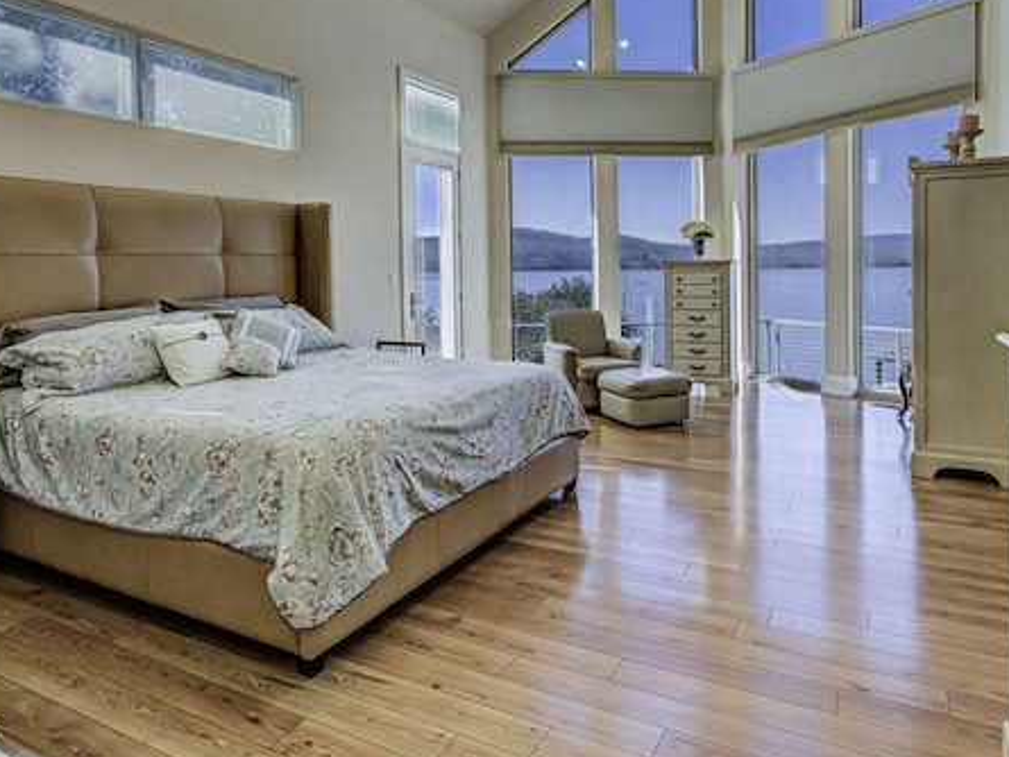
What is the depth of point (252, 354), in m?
3.371
